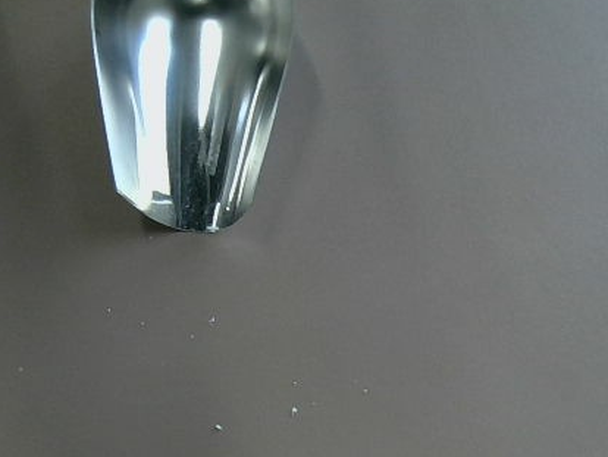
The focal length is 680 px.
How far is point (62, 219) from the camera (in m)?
0.357
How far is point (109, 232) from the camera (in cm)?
35.7
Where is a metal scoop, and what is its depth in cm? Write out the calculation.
Location: (191, 40)
Opposite edges: (102, 99), (276, 99)
Apparent size = 276 - 102 = 174 px
Actual size ≈ 8.5 cm
Distance = focal length * actual size / apparent size = 680 * 8.5 / 174 = 33.2 cm
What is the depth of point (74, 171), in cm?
35.9
